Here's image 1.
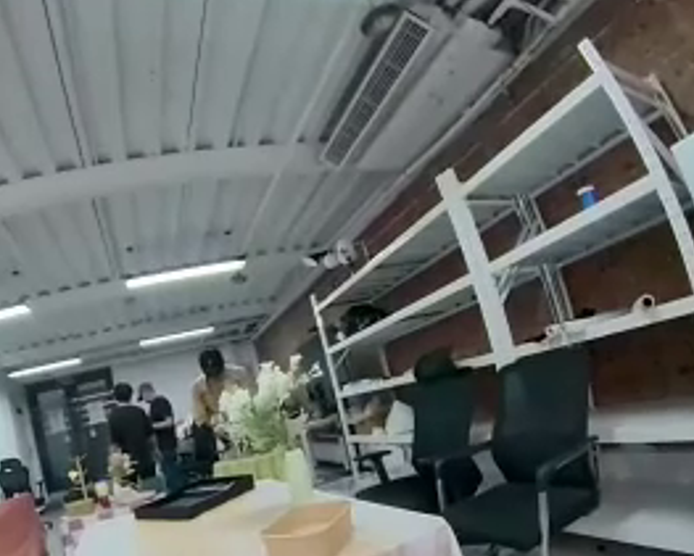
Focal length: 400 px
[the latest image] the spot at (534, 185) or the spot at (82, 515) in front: the spot at (82, 515)
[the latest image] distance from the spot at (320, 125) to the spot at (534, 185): 1.50 m
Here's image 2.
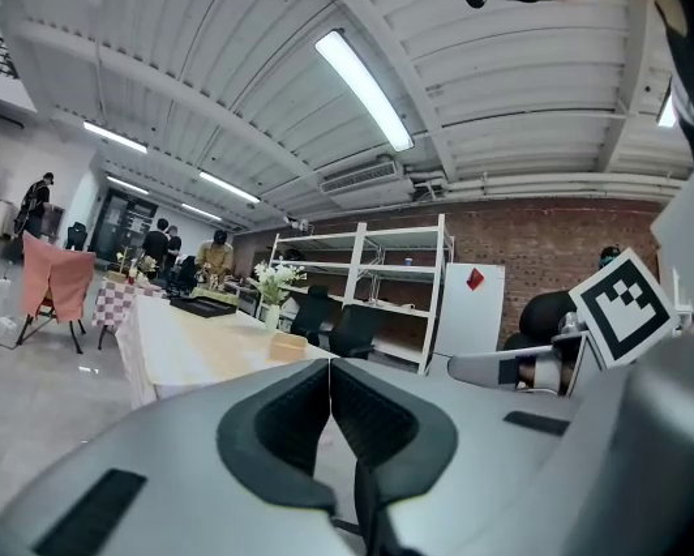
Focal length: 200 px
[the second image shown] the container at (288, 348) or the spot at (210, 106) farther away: the spot at (210, 106)
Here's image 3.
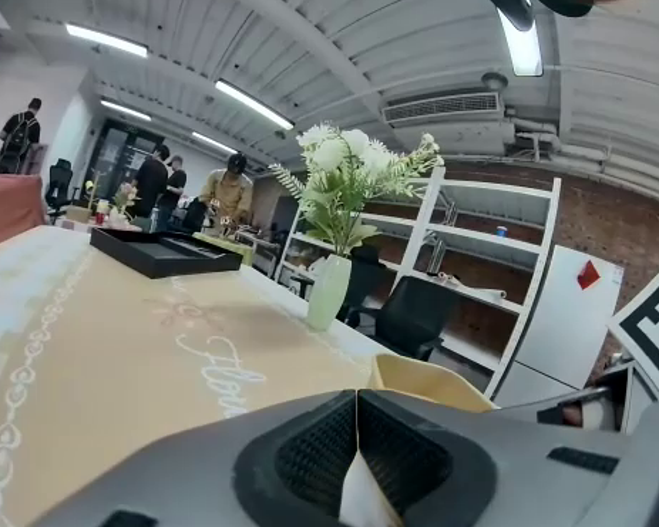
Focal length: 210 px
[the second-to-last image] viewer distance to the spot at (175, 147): 2.27 m
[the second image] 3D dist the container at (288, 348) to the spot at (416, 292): 2.23 m
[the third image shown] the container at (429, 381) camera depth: 0.20 m
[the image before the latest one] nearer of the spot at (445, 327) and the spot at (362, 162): the spot at (445, 327)
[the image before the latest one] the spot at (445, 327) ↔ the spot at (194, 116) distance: 3.91 m
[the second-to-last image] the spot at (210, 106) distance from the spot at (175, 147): 1.66 m
